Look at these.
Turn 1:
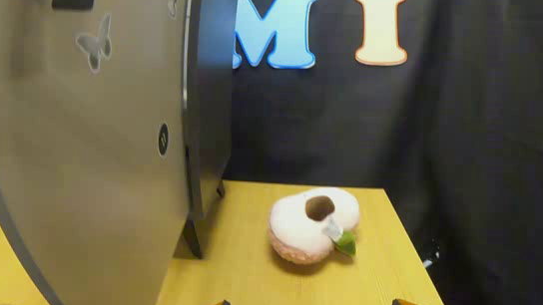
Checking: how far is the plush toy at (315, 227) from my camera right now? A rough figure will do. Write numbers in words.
fifty centimetres
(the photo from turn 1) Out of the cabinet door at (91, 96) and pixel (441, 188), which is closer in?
the cabinet door at (91, 96)
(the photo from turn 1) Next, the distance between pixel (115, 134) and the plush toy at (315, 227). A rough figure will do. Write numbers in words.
thirty-six centimetres
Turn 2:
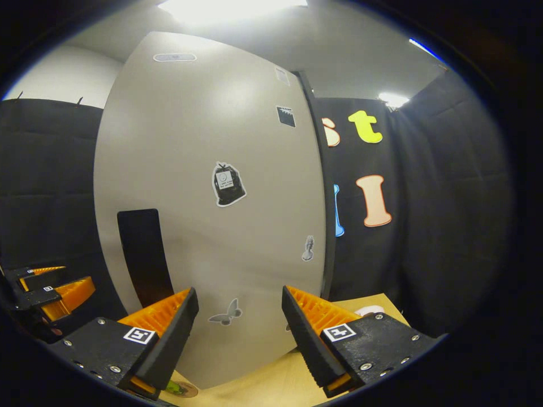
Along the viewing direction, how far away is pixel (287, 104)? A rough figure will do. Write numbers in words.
twenty-eight centimetres
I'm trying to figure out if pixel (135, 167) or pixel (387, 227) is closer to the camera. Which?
pixel (135, 167)
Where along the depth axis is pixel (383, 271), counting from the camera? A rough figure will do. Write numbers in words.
seventy-seven centimetres
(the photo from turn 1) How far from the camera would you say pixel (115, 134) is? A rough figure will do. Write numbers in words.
twenty-four centimetres
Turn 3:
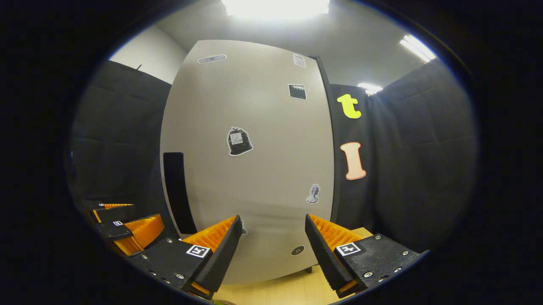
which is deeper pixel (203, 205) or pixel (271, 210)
pixel (271, 210)
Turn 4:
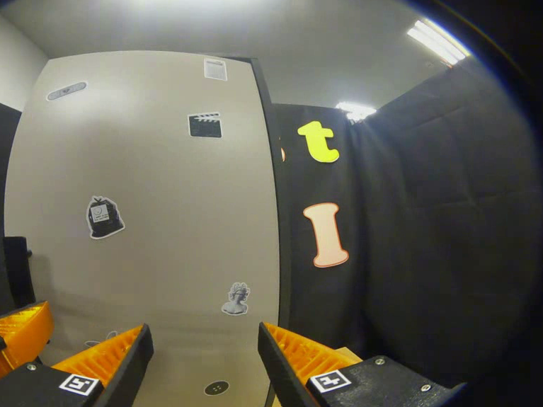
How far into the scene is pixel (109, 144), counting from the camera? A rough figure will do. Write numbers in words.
nineteen centimetres
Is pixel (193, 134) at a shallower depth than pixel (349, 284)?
yep
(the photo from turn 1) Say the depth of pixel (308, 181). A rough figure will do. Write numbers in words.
ninety-four centimetres
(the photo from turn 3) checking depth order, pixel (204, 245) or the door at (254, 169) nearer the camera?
pixel (204, 245)
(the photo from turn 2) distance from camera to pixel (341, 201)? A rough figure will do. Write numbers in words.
eighty-five centimetres
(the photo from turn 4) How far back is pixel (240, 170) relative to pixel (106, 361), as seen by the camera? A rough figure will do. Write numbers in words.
twenty-two centimetres
